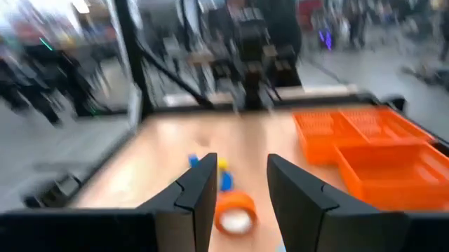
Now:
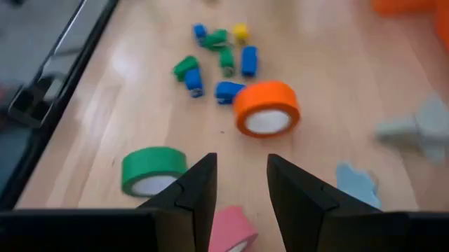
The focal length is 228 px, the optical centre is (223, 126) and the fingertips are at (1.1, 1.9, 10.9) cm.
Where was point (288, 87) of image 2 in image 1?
[251, 198]
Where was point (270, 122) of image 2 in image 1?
[238, 223]
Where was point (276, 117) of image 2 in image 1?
[243, 220]
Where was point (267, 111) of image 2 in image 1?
[237, 213]
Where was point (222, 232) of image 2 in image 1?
out of view
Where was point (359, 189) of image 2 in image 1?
out of view
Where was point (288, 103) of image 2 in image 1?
[250, 208]
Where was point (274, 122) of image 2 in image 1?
[241, 224]
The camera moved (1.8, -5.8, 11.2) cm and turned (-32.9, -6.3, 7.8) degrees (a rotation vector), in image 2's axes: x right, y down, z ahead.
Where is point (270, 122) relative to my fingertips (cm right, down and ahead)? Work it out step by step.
Same point in image 1: (238, 223)
Lens distortion: small
Without the rotation = (238, 223) rotated by (32.9, 6.3, -7.8) degrees = (266, 83)
Shift in y = 83 − 122 = -39 px
Pixels from centre = 83 − 126 = -43 px
Depth = (focal length × move down − pixels from centre × move ahead) / shift = (228 × (-5.8) − (-43) × 11.2) / (-39) = (-1322.4 − (-481.6)) / (-39) = -840.8 / (-39) = 21.6 cm
Right of the camera = (x − centre x) × depth / focal length = (270 − 223) × 21.6 / 228 = 4.5 cm
Down from the camera = (y − centre y) × depth / focal length = (122 − 126) × 21.6 / 228 = -0.4 cm
Offset = (right, down, depth) − fingertips = (4.5, -0.4, 21.6) − (1.1, 1.9, 10.9) = (3.4, -2.3, 10.7) cm
Between the fingers? no
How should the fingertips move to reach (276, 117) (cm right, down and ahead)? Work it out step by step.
Same point in image 1: (243, 220)
Lens distortion: small
Without the rotation = (243, 220) rotated by (32.9, 6.3, -7.8) degrees = (271, 79)
Shift in y = 79 − 117 = -38 px
Pixels from centre = 79 − 126 = -47 px
Depth = (focal length × move down − pixels from centre × move ahead) / shift = (228 × (-5.8) − (-47) × 11.2) / (-38) = (-1322.4 − (-526.4)) / (-38) = -796 / (-38) = 20.9 cm
Right of the camera = (x − centre x) × depth / focal length = (276 − 223) × 20.9 / 228 = 4.9 cm
Down from the camera = (y − centre y) × depth / focal length = (117 − 126) × 20.9 / 228 = -0.8 cm
Offset = (right, down, depth) − fingertips = (4.9, -0.8, 20.9) − (1.1, 1.9, 10.9) = (3.8, -2.7, 10.0) cm
Between the fingers? no
